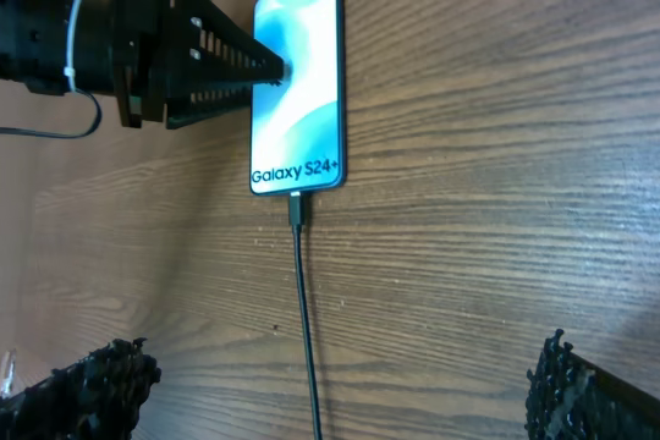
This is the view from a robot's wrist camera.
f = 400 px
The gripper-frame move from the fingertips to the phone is 4 centimetres left, 2 centimetres up and 22 centimetres forward.
